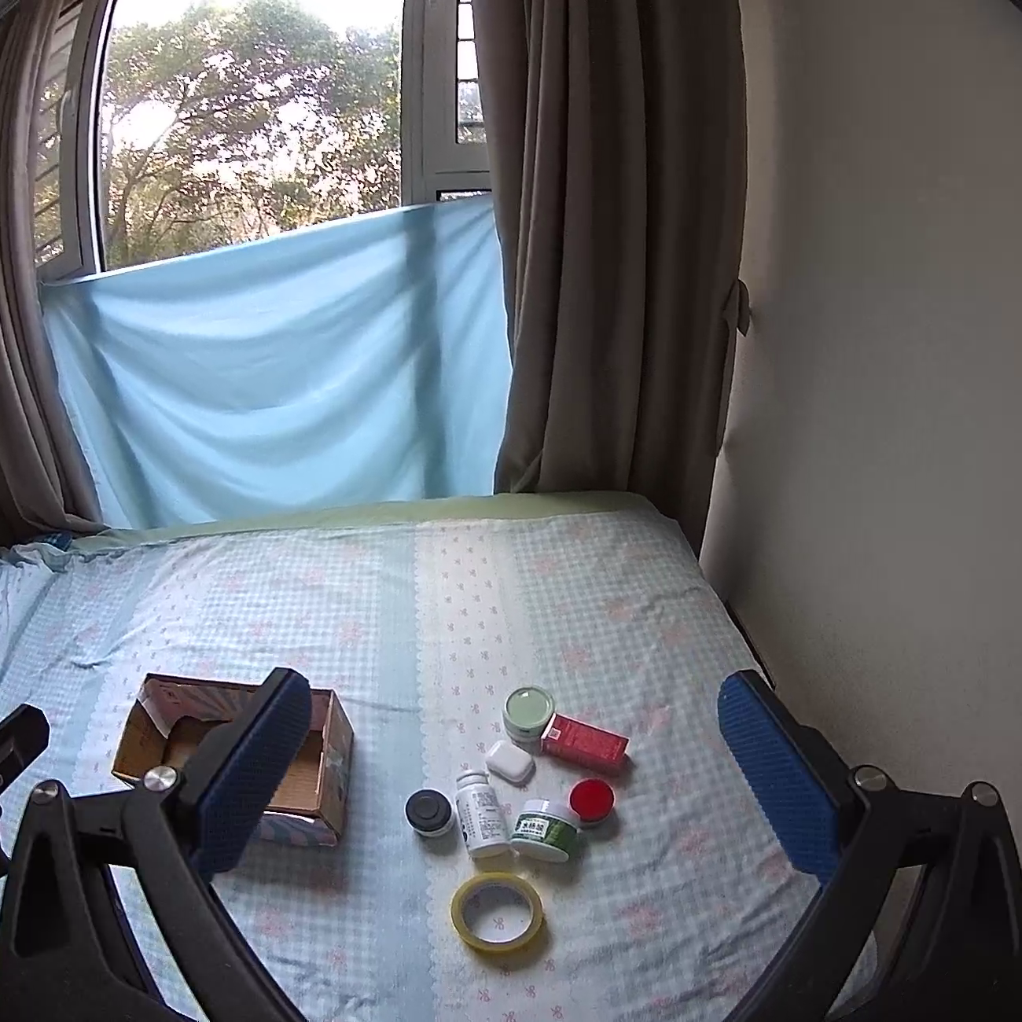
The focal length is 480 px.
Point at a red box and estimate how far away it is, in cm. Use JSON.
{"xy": [584, 741], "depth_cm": 56.0}
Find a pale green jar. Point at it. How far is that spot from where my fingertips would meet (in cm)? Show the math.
Where the fingertips would meet: pixel (515, 671), depth: about 12.9 cm
Pale green jar: pixel (529, 710), depth: about 60.1 cm
Forward = object depth - fingertip depth = 60.1 - 12.9 = 47.2 cm
Right of the fingertips: about 2.2 cm
Down from the fingertips: about 18.8 cm
Total distance = sqrt(forward^2 + right^2 + down^2) = sqrt(47.2^2 + 2.2^2 + 18.8^2) = 50.9 cm
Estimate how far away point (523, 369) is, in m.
0.890
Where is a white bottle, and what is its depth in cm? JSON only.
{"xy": [482, 812], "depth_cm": 48.3}
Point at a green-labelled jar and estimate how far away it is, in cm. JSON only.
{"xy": [547, 828], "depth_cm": 45.2}
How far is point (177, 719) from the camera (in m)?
0.570
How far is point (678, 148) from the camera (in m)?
0.633
